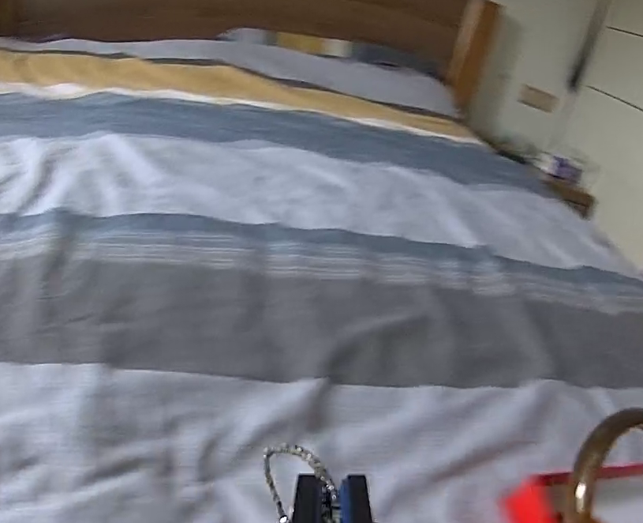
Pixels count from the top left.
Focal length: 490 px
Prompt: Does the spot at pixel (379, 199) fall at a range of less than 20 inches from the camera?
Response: no

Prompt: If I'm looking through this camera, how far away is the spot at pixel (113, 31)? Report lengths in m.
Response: 1.469

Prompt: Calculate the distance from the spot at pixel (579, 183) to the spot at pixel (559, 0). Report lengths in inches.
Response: 31.8

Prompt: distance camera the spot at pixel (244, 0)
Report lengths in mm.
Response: 1509

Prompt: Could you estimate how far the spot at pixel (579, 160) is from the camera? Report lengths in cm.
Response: 180.0

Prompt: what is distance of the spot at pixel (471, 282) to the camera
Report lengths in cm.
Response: 55.4

